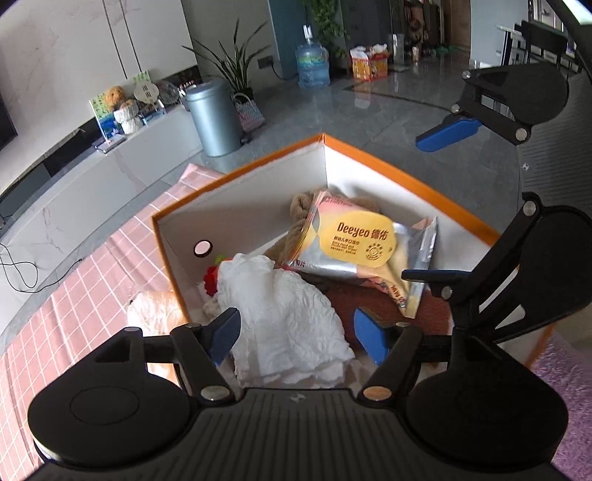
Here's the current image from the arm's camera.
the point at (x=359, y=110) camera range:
1.637 metres
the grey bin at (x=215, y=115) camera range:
1.258 metres
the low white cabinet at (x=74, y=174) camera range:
1.021 metres
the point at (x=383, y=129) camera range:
1.424 metres
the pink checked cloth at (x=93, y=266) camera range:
0.360 metres
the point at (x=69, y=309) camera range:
0.305 metres
